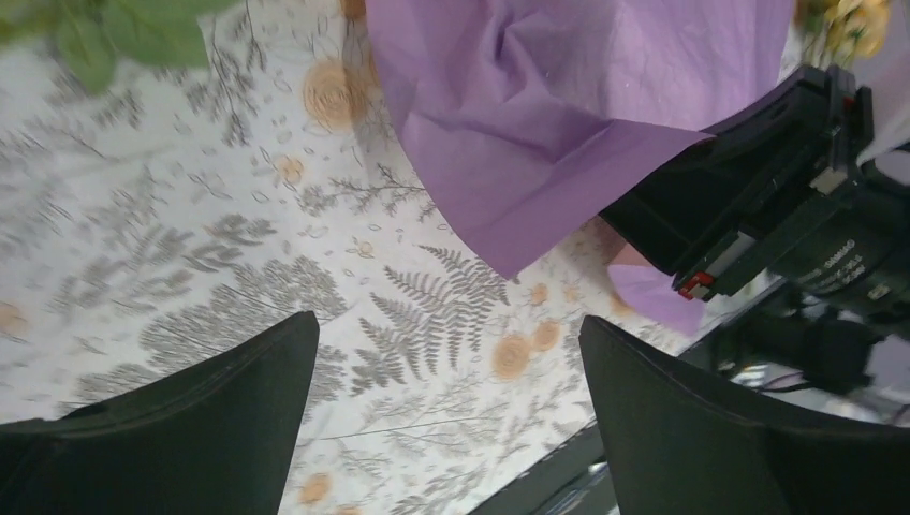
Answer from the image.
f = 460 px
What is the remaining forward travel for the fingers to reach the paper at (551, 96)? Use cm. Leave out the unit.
13.5

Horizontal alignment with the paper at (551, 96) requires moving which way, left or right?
right

